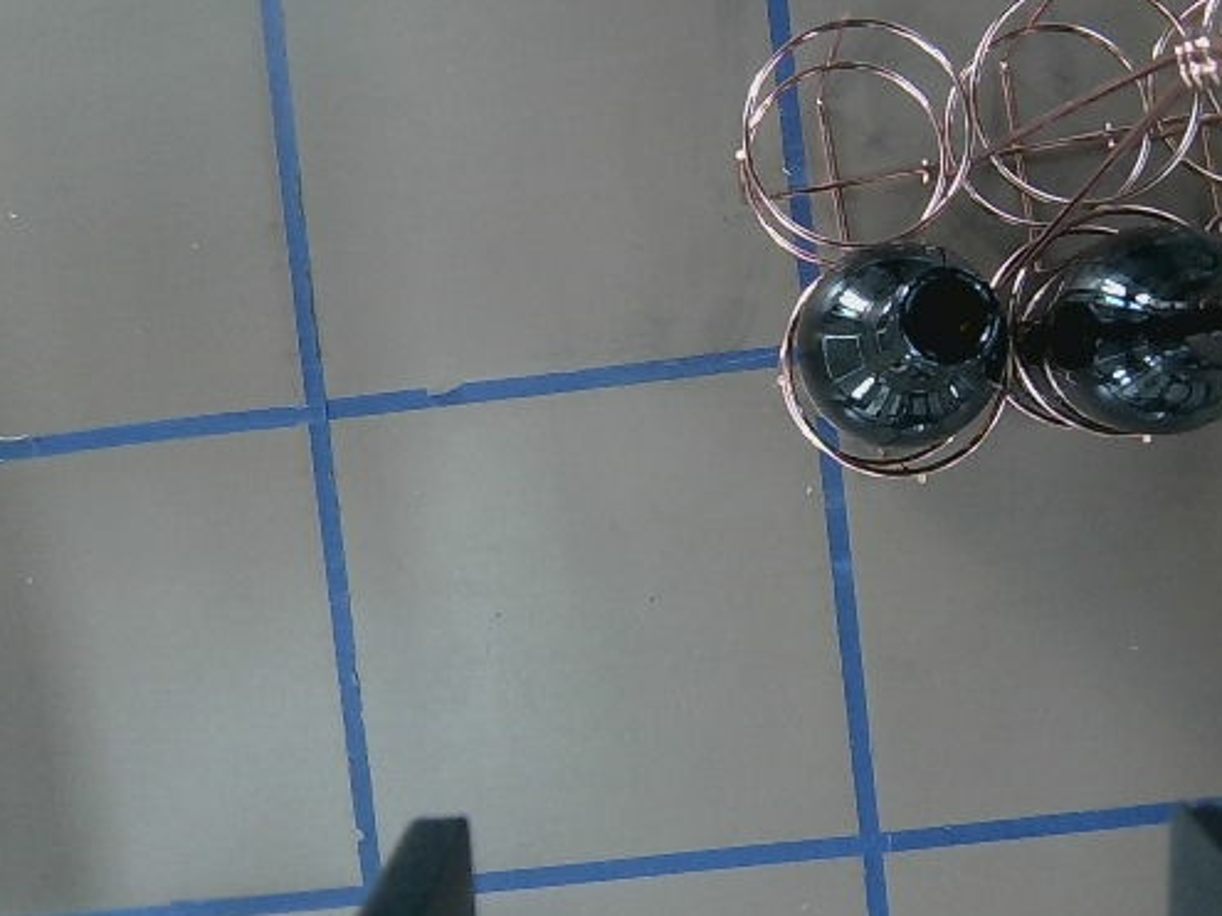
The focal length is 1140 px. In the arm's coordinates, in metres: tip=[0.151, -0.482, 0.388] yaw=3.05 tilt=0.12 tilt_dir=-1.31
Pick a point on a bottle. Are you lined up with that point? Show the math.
Bottle: at (902, 337)
Where the gripper would land: (793, 552)
Gap right in the image ≈ 0.028 m
Gap up in the image ≈ 0.081 m
Image right, in the arm's axes = (cos(yaw), sin(yaw)) = (cos(3.05), sin(3.05)) = (-0.996, 0.091)
Image up, in the arm's axes = (-sin(yaw), cos(yaw)) = (-0.091, -0.996)
Move = gap right × image right + gap up × image up = 0.028 × (-0.996, 0.091) + 0.081 × (-0.091, -0.996) = (-0.035, -0.078) m
Goal = tip + move = (0.151, -0.482) + (-0.035, -0.078) = (0.116, -0.560) m
Length of the move = √((-0.035)² + (-0.078)²) = 0.085 m
Lined up (within 0.02 m)? 0.085 ≥ 0.02, so no
